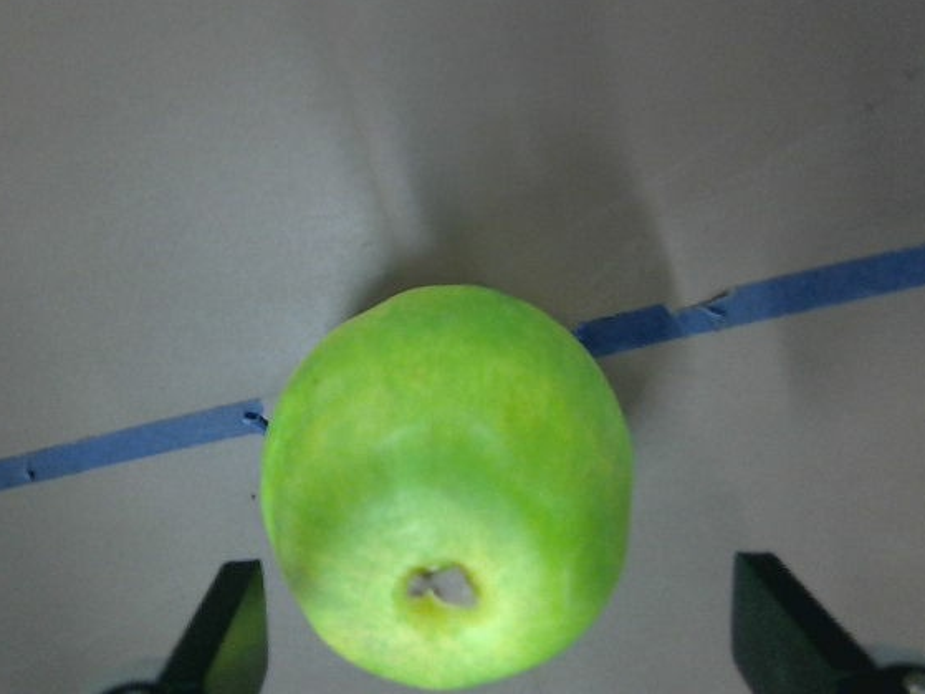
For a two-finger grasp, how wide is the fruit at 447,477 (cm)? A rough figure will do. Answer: 7 cm.
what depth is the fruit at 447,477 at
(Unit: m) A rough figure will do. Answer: 0.13 m.
